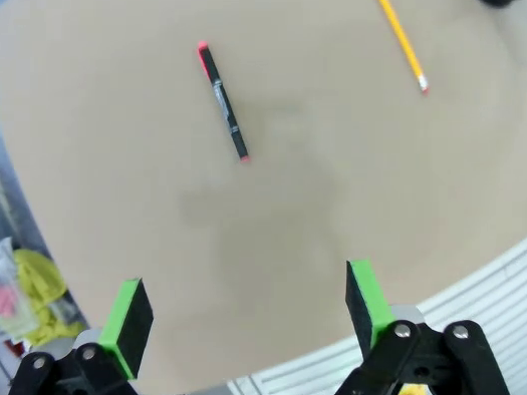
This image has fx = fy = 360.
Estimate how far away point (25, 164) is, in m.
0.427
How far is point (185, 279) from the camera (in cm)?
41.8
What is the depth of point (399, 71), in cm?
36.8
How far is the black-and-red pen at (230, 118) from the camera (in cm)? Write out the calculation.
Real size ~ 13.8 cm
Endpoints: (200, 44), (247, 160)
Apparent size = sqrt((247 - 200)**2 + (160 - 44)**2) = 125 px
Distance from the camera = focal length * real size / apparent size = 360 * 13.8 / 125 = 39.7 cm
